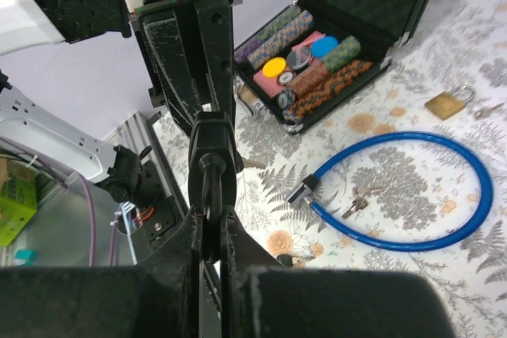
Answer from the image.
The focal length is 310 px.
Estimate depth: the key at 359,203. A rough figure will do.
roughly 439mm
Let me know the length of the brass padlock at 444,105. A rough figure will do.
roughly 63mm
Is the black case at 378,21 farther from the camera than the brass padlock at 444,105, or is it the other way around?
the black case
